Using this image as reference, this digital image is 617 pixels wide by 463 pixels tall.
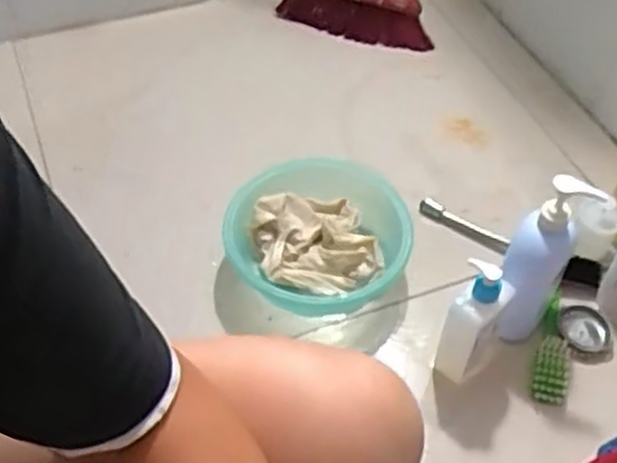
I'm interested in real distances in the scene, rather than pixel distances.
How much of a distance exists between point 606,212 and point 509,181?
0.635 feet

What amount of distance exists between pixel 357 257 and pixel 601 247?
0.360 meters

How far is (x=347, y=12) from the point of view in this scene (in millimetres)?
1506

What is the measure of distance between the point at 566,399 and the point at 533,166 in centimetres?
41.3

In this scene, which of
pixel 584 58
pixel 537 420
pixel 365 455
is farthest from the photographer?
pixel 584 58

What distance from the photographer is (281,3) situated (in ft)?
5.132

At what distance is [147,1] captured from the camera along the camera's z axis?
1.467 metres

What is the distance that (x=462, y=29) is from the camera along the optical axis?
1.520 m

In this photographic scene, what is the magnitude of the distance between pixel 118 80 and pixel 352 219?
2.123ft

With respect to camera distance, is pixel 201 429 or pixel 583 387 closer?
pixel 201 429

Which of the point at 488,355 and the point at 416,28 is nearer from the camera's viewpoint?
the point at 488,355

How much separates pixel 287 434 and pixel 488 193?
928 millimetres

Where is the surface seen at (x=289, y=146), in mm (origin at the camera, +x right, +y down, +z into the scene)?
(-37, -165, 1479)

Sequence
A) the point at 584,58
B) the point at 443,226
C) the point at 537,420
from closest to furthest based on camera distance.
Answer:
the point at 537,420 < the point at 443,226 < the point at 584,58

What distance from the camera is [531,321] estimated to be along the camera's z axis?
1.026 m

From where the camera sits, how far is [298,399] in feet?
1.406

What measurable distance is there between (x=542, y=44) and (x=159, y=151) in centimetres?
81.7

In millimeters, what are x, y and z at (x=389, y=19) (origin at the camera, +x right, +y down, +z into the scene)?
(157, -412, 1477)

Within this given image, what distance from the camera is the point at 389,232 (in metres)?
1.130

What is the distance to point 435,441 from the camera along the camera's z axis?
3.205ft

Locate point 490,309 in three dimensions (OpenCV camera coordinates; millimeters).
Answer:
(218, 94, 909)

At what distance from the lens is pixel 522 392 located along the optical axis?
1013 mm

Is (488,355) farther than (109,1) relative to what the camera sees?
No
